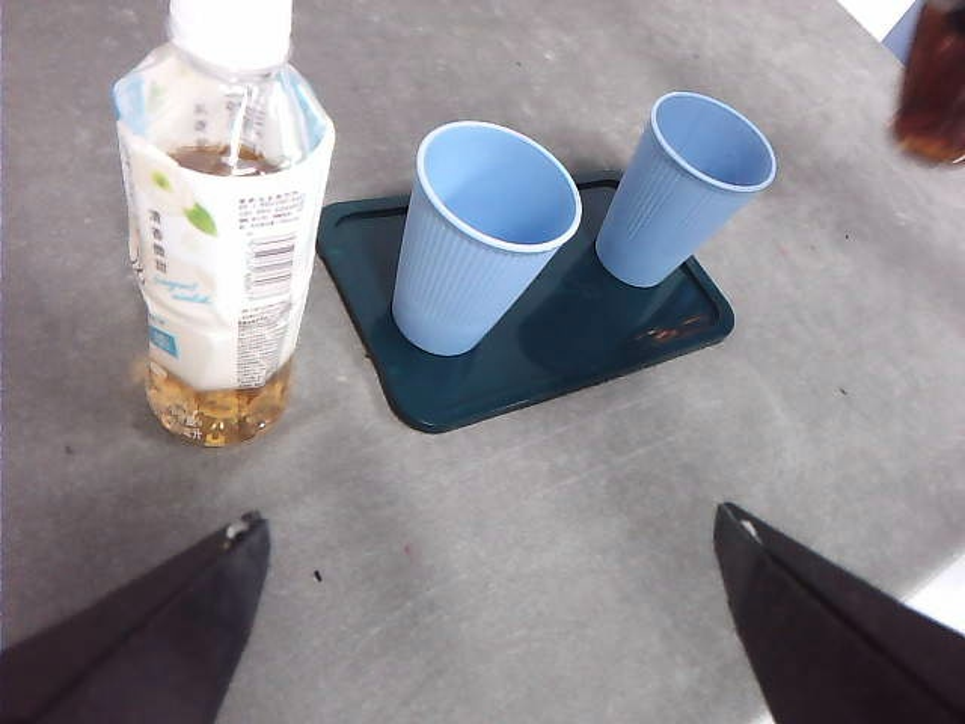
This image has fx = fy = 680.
- By how much, and which way, is the tray near column 581, row 331 off to the side of the gripper?
Options: 5 centimeters to the left | 5 centimeters to the right
- 5 centimeters to the right
- Camera frame question: should the TCP go up or down to point at the green leaf near column 199, row 217?
Options: down | up
- up
- Left or right: where is the green leaf near column 199, row 217 relative to the jaws?
Options: right | left
- left
